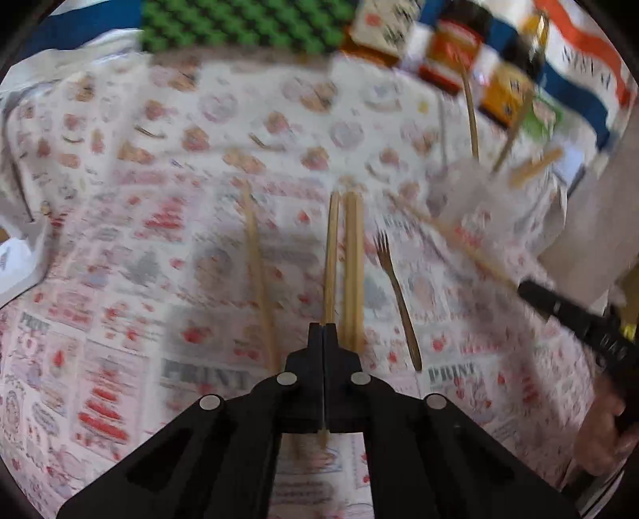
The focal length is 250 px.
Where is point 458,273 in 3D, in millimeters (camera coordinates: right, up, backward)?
(152, -7, -234)

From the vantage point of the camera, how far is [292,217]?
22.2 cm

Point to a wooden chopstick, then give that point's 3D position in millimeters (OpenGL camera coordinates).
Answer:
(330, 254), at (10, 10, -203)

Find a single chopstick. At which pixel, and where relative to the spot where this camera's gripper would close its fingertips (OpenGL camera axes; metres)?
(258,272), offset (-0.043, 0.031, -0.044)

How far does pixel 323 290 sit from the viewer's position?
17.9 cm

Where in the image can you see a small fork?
(397,295)

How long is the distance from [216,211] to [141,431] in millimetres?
184

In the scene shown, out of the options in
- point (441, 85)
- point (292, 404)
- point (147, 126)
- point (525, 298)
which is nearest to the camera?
point (292, 404)

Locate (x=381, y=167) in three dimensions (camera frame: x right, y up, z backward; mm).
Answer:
(74, 118, -266)

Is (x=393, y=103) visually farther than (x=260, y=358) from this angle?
Yes

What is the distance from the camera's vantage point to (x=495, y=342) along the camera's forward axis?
185 mm

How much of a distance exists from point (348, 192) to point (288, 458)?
0.26 metres

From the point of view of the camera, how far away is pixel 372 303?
18.2 centimetres

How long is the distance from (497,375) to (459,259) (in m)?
0.14

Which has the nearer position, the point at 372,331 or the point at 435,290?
the point at 372,331

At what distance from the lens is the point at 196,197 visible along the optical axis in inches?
8.27

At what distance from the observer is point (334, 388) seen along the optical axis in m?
0.08

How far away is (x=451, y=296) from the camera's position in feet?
0.69

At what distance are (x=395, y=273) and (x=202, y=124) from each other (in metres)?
0.23

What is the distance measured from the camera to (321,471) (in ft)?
0.33
